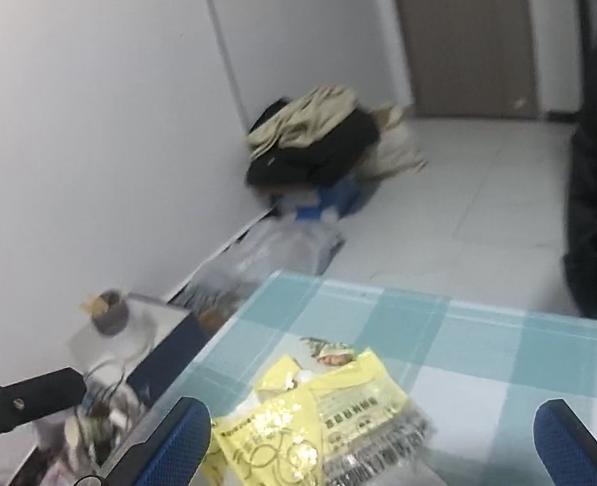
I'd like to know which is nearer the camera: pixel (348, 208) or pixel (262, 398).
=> Pixel (262, 398) is nearer.
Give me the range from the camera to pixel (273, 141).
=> About 4.3 feet from the camera.
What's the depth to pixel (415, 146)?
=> 5.4 feet or so.
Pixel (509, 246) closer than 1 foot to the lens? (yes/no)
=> no
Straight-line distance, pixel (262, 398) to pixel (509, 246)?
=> ~3.3 feet
